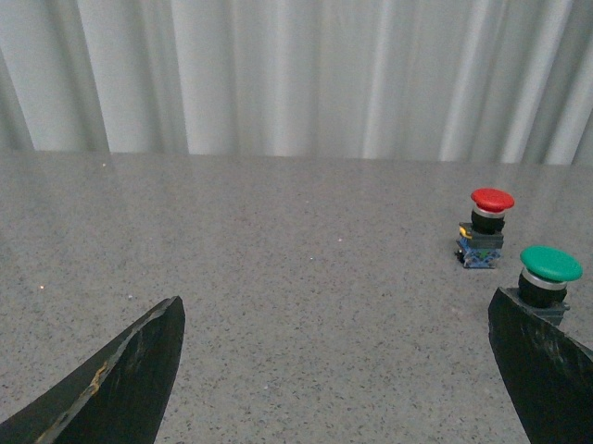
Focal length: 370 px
How much more forward travel do the fingers need to be level with the green button at (550,265)? Give it in centimeters.
around 13.3 cm
The gripper needs to line up with the green button at (550,265); what side-to-side move does that take? Give it in centimeters.
17.1 cm to the right
